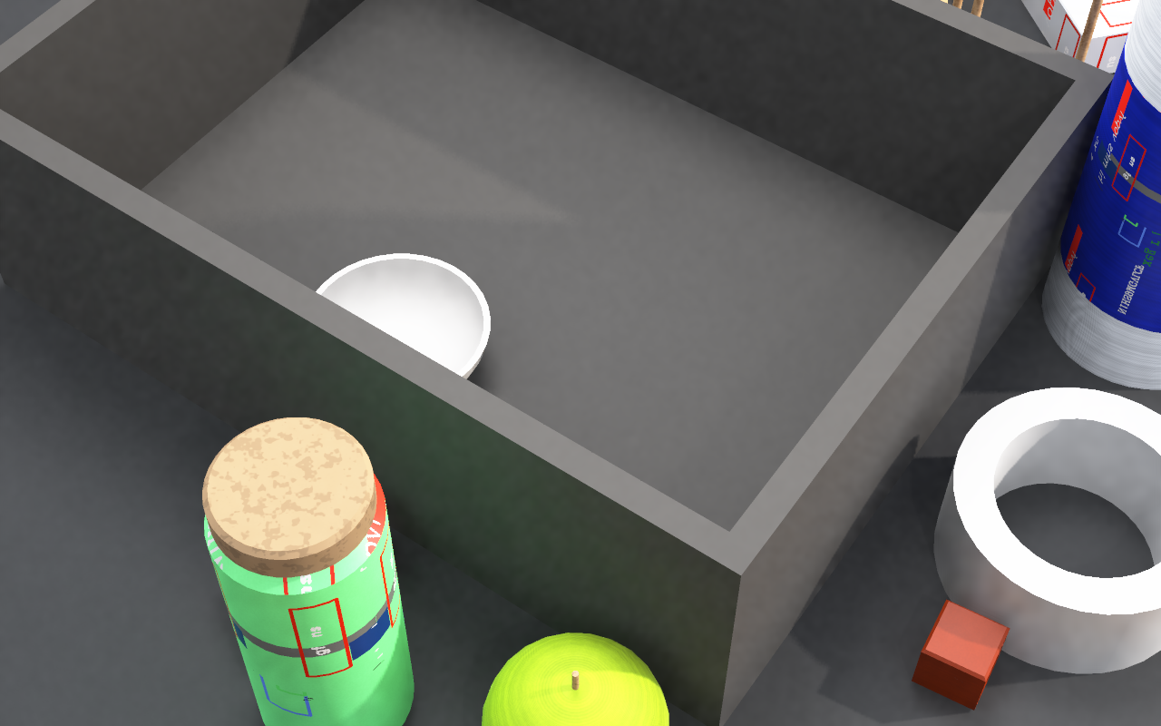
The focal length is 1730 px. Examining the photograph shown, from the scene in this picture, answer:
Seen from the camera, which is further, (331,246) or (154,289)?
(331,246)

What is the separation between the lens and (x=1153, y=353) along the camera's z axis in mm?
763

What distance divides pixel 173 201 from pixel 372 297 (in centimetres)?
12.7

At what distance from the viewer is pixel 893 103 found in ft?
2.64

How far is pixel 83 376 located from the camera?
78.6 cm

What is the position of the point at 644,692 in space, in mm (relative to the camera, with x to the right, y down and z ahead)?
(23, 120, 628)

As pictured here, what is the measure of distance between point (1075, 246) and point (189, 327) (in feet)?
1.26

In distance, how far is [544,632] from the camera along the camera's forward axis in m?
0.71

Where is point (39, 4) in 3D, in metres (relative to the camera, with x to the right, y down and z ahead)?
(-0.294, -0.195, 0.941)

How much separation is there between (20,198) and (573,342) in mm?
250

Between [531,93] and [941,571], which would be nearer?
[941,571]

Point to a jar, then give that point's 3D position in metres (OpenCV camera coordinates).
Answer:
(309, 575), at (-0.088, 0.069, 0.564)

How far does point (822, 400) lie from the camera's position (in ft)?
2.54

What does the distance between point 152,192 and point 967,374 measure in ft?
1.32

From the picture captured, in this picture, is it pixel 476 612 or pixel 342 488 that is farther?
pixel 476 612

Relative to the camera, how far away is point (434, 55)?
91.3 cm

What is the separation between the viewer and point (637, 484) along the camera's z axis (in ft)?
1.99

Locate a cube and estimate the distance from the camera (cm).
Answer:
(960, 654), 67.1 cm

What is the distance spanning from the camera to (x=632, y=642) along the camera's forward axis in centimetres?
67.1
